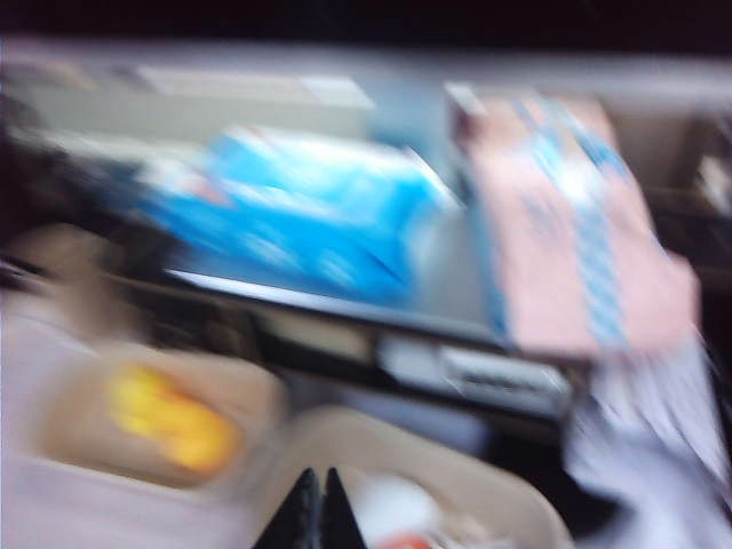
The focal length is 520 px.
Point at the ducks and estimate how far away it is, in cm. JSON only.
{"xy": [172, 423], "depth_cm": 38.7}
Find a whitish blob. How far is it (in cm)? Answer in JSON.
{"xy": [388, 503], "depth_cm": 37.2}
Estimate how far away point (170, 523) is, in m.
0.372
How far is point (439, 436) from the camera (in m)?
0.407
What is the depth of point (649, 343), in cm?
29.7
